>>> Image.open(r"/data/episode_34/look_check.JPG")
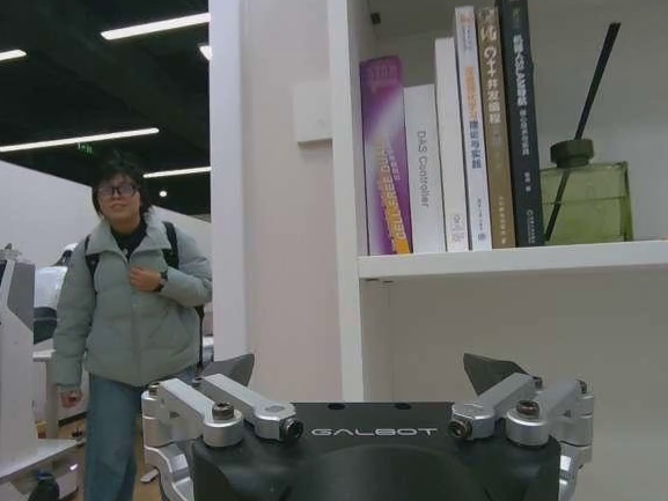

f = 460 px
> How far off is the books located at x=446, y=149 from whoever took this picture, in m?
The books located at x=446, y=149 sit about 0.429 meters away.
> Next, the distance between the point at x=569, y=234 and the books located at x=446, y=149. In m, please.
0.156 meters or so.
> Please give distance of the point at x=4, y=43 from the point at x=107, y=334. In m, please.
Estimated: 4.344 meters.
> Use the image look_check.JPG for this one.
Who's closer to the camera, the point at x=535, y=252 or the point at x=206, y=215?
the point at x=535, y=252
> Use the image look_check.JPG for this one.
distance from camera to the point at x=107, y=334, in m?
1.493 meters from the camera.
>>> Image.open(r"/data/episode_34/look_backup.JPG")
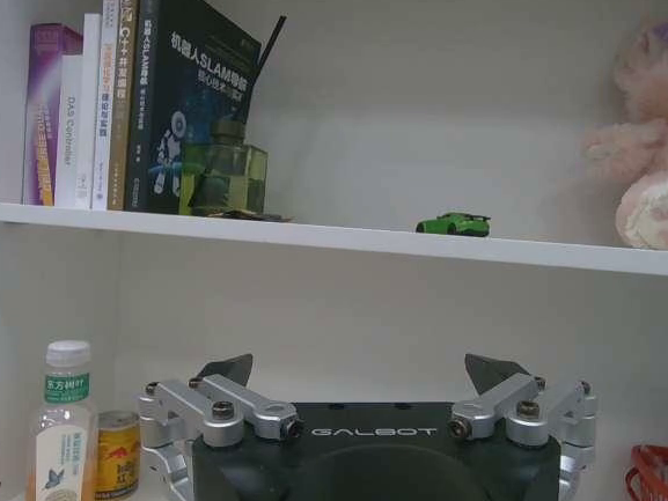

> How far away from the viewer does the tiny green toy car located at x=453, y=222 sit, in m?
I'd estimate 0.421 meters.
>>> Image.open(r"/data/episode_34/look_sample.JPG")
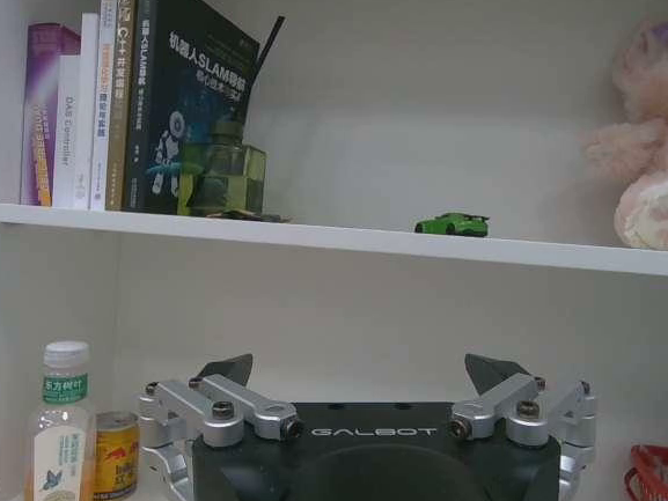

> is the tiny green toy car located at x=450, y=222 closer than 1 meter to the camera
yes
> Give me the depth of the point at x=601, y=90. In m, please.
Close to 0.553 meters.
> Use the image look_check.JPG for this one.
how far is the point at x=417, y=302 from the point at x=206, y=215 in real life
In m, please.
Straight line: 6.149 meters.
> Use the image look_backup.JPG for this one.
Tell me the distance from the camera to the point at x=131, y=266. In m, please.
0.683 meters or so.
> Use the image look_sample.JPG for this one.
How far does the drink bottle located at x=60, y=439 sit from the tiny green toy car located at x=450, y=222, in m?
Approximately 0.438 meters.
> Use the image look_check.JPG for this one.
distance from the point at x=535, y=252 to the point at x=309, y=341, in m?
Somewhere around 0.371 meters.
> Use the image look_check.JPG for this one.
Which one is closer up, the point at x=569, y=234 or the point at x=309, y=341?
The point at x=569, y=234 is closer.
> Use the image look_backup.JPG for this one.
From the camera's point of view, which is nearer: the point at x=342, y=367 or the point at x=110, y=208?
Should be the point at x=110, y=208.
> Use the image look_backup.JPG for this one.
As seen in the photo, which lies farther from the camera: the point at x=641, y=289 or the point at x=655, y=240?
Probably the point at x=641, y=289.
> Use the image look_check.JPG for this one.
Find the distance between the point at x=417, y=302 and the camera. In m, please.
0.602 meters.
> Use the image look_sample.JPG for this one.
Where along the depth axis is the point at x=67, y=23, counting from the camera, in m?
About 0.558 meters from the camera.
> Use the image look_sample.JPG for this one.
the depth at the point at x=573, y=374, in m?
Somewhere near 0.568 meters.
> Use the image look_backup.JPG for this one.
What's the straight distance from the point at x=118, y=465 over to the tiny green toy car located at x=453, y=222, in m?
It's about 0.470 meters.
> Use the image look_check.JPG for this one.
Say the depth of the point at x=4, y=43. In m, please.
It's roughly 4.330 meters from the lens.
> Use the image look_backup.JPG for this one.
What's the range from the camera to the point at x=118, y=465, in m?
It's 0.525 meters away.
